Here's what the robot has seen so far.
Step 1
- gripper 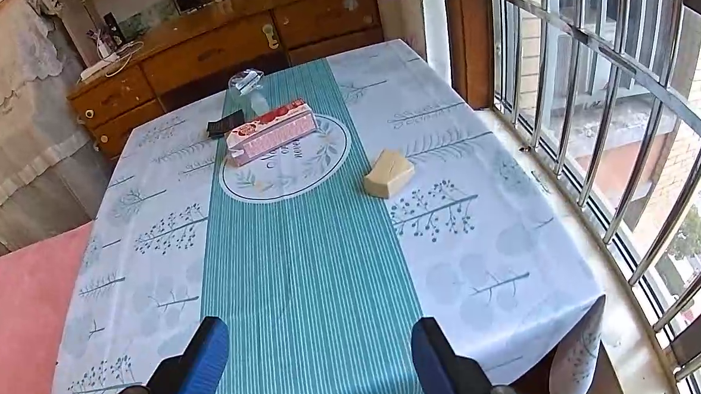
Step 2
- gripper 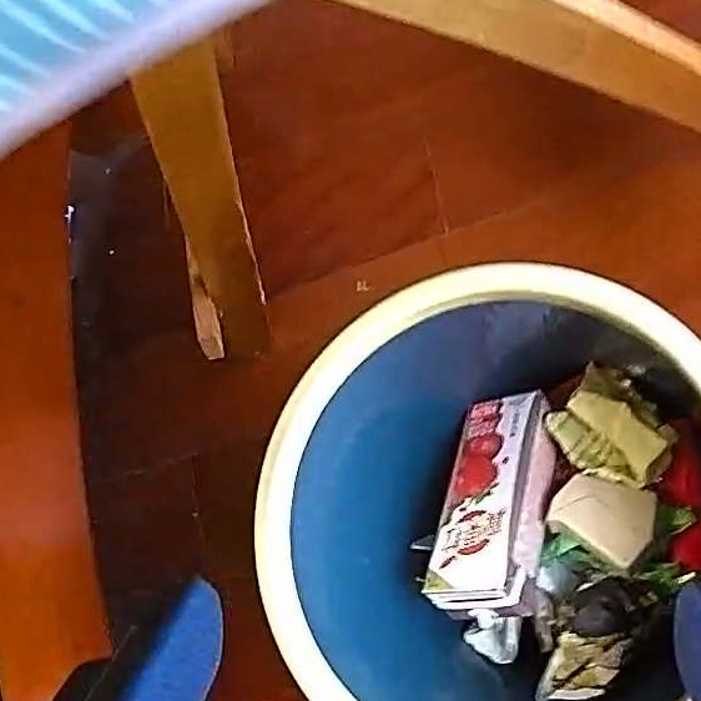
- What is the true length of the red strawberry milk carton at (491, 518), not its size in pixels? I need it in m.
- 0.132 m
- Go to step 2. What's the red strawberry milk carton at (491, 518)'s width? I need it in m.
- 0.058 m
